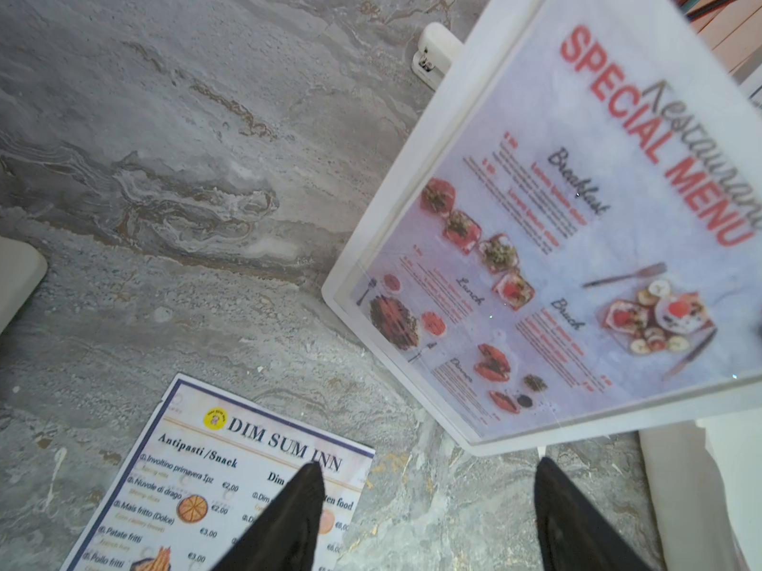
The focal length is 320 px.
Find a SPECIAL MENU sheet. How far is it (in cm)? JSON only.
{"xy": [592, 237], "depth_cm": 11.8}
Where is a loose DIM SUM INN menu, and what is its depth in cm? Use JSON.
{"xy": [236, 494], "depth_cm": 20.1}
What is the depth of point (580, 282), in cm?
13.0
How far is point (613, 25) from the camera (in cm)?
9.1
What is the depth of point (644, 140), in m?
0.10
